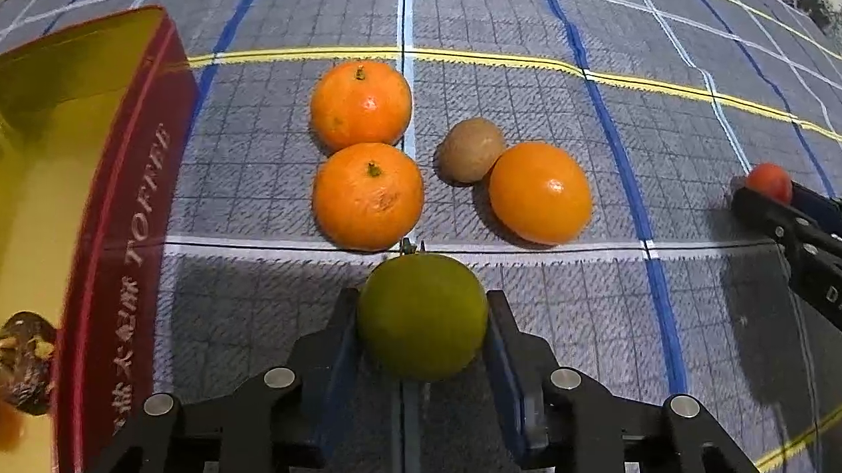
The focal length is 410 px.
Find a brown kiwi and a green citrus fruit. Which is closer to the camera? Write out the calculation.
Brown kiwi: pixel (472, 150), depth ≈ 15.0 cm
Green citrus fruit: pixel (422, 316), depth ≈ 9.6 cm
Compare the depths: 9.6 < 15.0
Closer to the camera: green citrus fruit
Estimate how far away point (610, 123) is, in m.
0.192
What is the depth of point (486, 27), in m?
0.225
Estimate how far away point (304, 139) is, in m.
0.170
